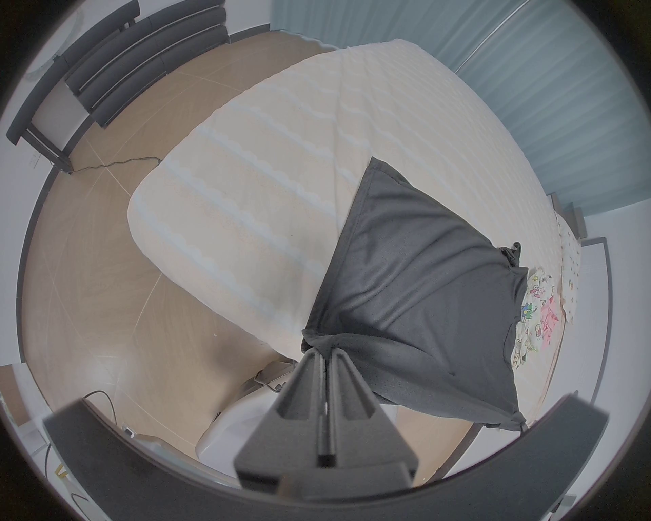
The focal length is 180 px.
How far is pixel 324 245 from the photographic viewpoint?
0.233 meters

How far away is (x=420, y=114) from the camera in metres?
0.335

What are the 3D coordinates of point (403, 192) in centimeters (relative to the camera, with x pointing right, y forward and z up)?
(12.9, 26.3, 11.1)

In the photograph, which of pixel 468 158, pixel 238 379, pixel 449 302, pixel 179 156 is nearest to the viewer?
pixel 179 156

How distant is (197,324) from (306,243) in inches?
24.09

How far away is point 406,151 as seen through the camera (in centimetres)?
29.6

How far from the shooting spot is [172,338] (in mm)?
514

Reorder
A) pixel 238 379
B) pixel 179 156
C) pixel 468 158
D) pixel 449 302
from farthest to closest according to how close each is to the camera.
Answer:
pixel 238 379 → pixel 468 158 → pixel 449 302 → pixel 179 156

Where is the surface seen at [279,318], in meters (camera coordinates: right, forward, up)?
(-0.058, 0.214, -0.074)

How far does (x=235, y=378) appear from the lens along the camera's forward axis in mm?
556

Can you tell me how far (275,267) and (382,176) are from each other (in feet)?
0.698

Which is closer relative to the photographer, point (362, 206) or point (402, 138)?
point (362, 206)

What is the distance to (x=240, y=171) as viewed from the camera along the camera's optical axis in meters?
0.218

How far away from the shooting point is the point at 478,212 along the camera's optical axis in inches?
13.05

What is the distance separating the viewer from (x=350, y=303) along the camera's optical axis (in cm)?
22.2

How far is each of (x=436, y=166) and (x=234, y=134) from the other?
39.2 cm

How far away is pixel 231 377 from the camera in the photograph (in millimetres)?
553

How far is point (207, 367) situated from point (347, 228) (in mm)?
727

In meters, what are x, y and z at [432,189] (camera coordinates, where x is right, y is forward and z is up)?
(0.211, 0.297, 0.139)

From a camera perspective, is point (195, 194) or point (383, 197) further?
point (383, 197)

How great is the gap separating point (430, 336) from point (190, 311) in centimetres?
74.3

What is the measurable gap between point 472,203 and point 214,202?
51.1 cm

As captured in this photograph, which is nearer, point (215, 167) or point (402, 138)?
point (215, 167)
